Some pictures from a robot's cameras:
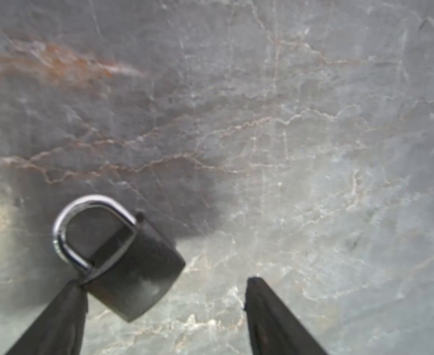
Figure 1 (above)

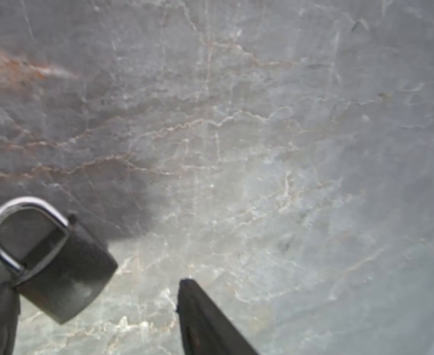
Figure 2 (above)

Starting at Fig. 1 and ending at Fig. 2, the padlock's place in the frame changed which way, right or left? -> left
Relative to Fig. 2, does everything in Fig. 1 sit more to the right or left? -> right
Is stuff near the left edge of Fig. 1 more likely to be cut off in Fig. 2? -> yes
